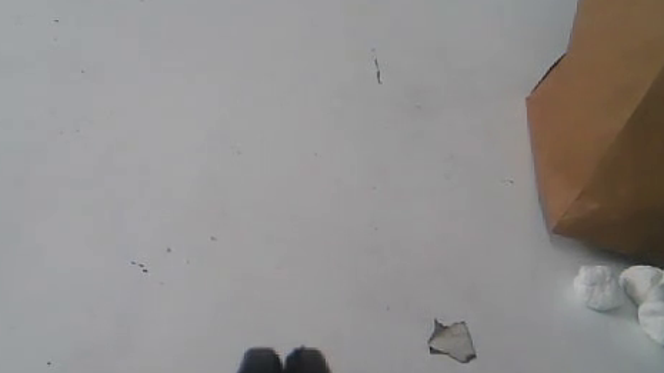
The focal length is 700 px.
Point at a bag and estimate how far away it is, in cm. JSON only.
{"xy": [629, 115], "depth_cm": 30.0}
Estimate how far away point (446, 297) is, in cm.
32.8
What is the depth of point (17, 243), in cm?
31.6
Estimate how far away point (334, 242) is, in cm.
34.4
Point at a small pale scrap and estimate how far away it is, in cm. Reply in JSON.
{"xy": [451, 340], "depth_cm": 31.0}
